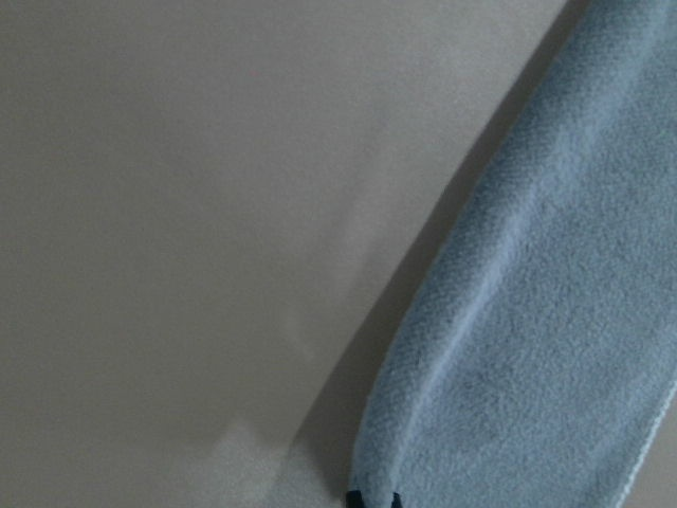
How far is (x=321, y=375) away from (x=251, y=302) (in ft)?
0.11

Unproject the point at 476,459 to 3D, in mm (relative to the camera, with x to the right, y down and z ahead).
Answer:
(50, 73, 176)

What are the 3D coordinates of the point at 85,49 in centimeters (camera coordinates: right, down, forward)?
(-6.3, -5.1, 12.1)

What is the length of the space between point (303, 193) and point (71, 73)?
0.07m

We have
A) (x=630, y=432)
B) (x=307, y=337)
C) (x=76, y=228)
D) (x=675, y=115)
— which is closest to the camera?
(x=76, y=228)

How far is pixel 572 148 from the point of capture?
165 millimetres

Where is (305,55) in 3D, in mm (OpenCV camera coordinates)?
(-9, -56, 138)

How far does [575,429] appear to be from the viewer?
0.621ft

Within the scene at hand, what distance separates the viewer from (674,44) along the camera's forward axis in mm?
173

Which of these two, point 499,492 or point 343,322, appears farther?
point 499,492

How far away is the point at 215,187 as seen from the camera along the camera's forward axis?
137 millimetres

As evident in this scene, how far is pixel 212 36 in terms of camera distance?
0.13 meters

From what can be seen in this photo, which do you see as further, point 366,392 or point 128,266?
point 366,392

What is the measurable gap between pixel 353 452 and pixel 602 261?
0.11 m

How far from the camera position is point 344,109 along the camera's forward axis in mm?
144

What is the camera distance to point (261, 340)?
0.15m

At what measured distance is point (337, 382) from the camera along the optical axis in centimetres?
15.9

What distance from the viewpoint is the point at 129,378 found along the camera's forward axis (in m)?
0.14

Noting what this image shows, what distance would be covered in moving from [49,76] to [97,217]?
0.118 feet

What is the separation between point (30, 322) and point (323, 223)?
8.3cm

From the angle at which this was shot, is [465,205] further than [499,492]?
No

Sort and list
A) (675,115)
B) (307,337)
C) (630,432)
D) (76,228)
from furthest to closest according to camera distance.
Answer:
(630,432) > (675,115) > (307,337) > (76,228)

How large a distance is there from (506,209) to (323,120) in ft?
0.22
